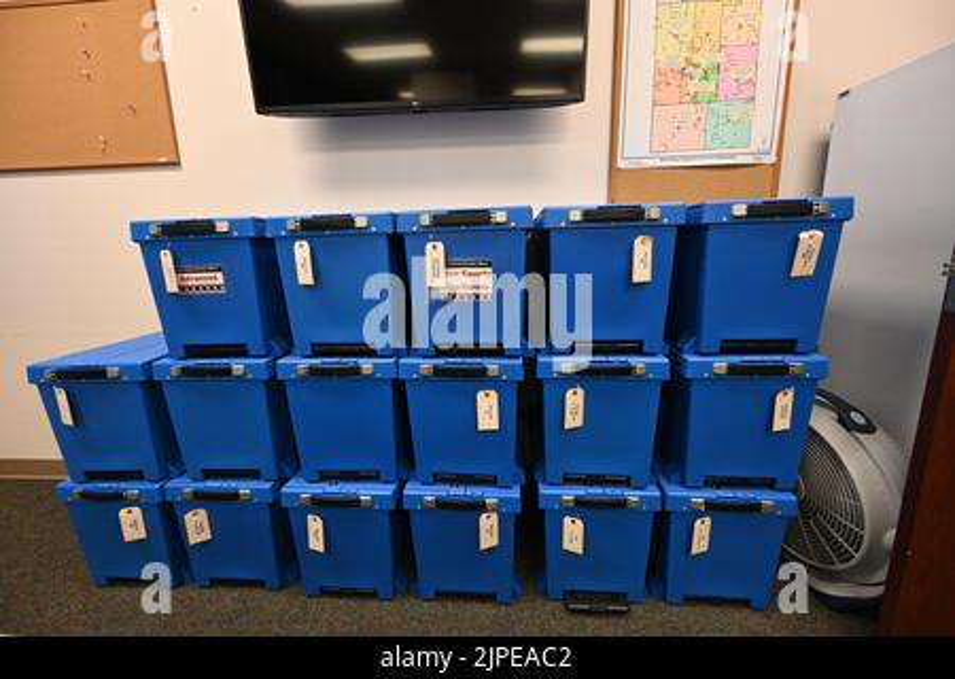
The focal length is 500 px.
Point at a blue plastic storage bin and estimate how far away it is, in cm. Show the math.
Location: (756, 274)
Endpoints: (673, 340), (852, 200)
Size in the image = sqrt((852 - 673)^2 + (340 - 200)^2) = 227 px
Actual size ≈ 57.7 cm
Depth = focal length * actual size / size in the image = 500 * 57.7 / 227 = 127.1 cm
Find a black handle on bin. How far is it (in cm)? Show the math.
Location: (782, 209)
Endpoints: (748, 211), (813, 206)
Size in the image = sqrt((813 - 748)^2 + (211 - 206)^2) = 65 px
Actual size ≈ 16.0 cm
Depth = focal length * actual size / size in the image = 500 * 16.0 / 65 = 123.1 cm
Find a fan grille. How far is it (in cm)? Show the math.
Location: (826, 510)
Endpoints: (815, 431), (830, 567)
Size in the image = sqrt((830 - 815)^2 + (567 - 431)^2) = 137 px
Actual size ≈ 38.7 cm
Depth = focal length * actual size / size in the image = 500 * 38.7 / 137 = 141.2 cm
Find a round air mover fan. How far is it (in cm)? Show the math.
Location: (847, 503)
Endpoints: (845, 605), (847, 404)
Size in the image = sqrt((847 - 845)^2 + (605 - 404)^2) = 201 px
Actual size ≈ 55.4 cm
Depth = focal length * actual size / size in the image = 500 * 55.4 / 201 = 137.8 cm
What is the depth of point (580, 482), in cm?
143.1
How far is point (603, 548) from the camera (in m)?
1.442
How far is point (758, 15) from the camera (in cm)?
156.5
